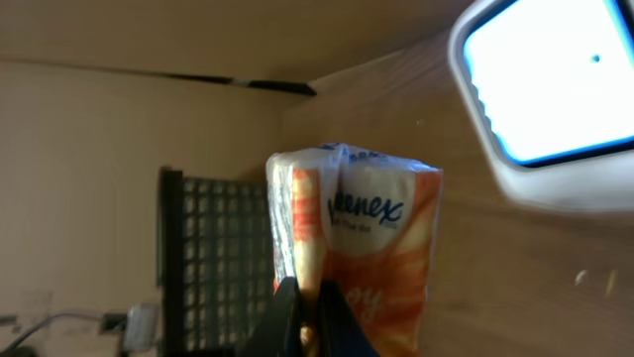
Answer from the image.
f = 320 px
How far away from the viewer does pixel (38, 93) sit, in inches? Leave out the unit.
27.6
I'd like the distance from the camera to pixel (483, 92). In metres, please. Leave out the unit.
0.172
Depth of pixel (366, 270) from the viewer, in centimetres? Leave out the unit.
9.5
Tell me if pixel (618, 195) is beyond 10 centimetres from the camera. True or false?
True.
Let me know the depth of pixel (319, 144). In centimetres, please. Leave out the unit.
59.6
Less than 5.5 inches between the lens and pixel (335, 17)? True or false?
False.
